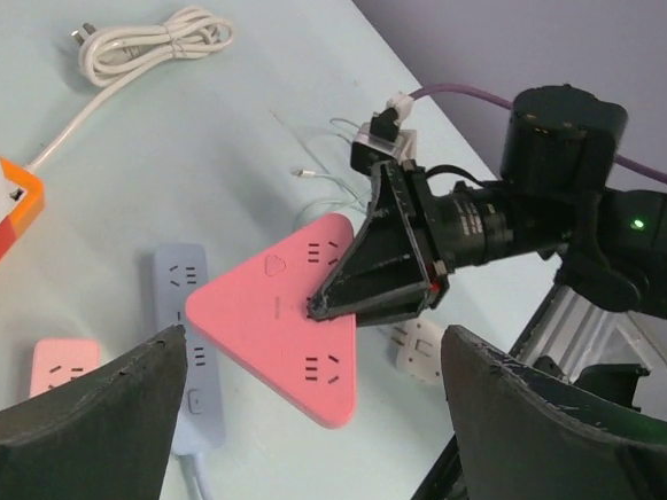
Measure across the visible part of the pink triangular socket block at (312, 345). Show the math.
Actual size ≈ 12.5 cm
Edges: (259, 254), (352, 413)
Size in pixels = √((352 - 259)² + (413 - 254)²) = 184 px
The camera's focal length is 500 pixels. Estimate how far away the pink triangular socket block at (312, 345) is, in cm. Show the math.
Depth = focal length × actual size / size in pixels = 500 × 12.5 / 184 = 34.0 cm
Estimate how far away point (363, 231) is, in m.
0.341
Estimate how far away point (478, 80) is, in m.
0.684
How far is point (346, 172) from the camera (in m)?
0.578
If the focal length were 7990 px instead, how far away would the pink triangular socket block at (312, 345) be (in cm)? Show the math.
Depth = focal length × actual size / size in pixels = 7990 × 12.5 / 184 = 542.8 cm
